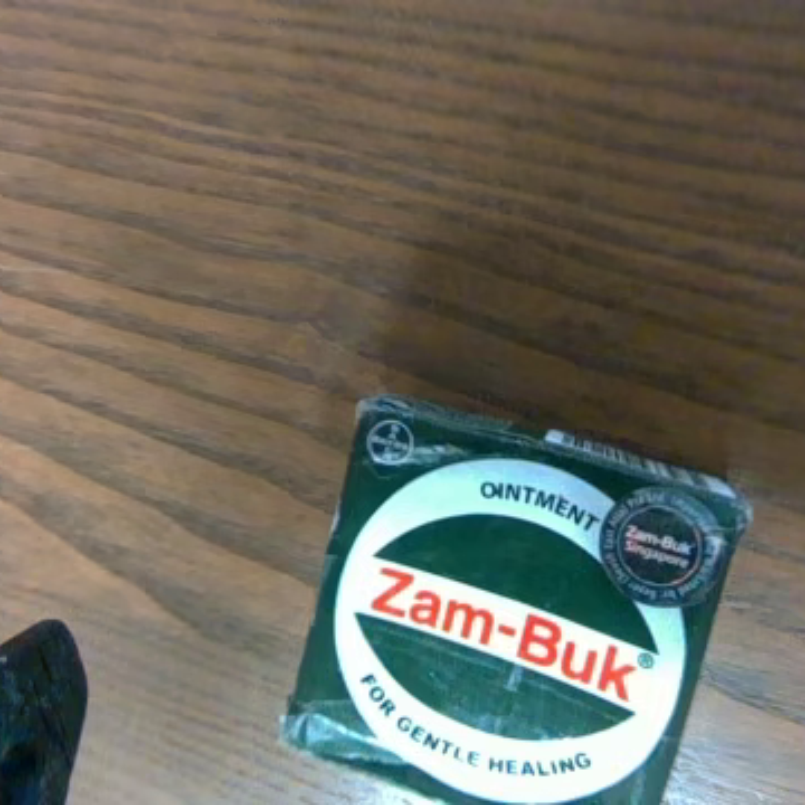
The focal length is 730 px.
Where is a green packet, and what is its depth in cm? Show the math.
Position in the image: (533, 546)
Endpoints: (323, 572), (699, 664)
Apparent span = sqrt((699 - 323)**2 + (664 - 572)**2) = 387 px
True span ~ 6.0 cm
Depth = focal length * true span / apparent span = 730 * 6.0 / 387 = 11.3 cm
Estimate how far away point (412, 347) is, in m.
0.144
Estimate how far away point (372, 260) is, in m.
0.146
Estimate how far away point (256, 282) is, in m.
0.152
